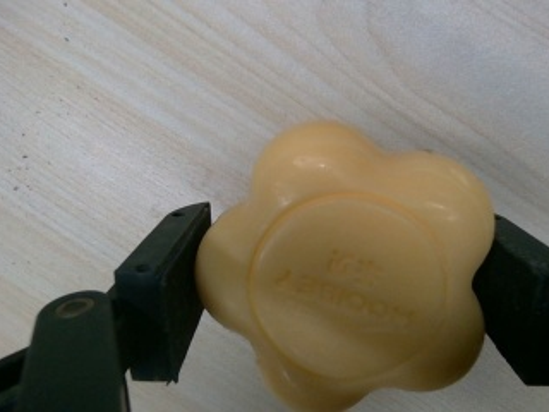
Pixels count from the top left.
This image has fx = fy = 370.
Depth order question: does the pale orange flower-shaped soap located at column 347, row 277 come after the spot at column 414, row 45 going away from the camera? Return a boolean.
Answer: false
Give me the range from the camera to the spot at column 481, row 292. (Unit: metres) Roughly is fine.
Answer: 0.08
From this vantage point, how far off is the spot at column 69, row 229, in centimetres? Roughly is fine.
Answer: 14
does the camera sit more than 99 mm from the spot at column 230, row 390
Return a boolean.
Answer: true
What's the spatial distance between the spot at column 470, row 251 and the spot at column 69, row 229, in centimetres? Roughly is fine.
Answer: 13
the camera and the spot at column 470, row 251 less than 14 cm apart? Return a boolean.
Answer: true
